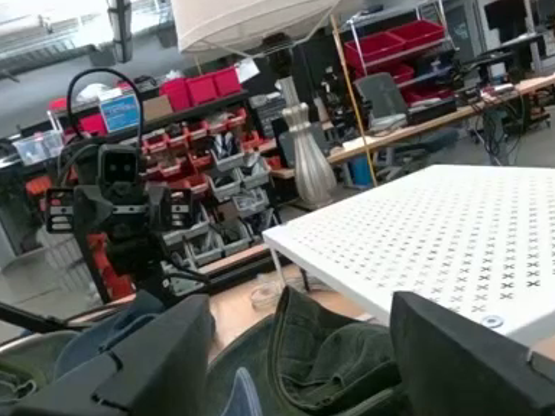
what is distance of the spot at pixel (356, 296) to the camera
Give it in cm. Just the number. 29.2
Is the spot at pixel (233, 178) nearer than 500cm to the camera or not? Yep
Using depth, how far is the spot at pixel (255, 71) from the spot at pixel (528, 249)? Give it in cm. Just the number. 229.6
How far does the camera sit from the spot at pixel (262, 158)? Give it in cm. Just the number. 248.3
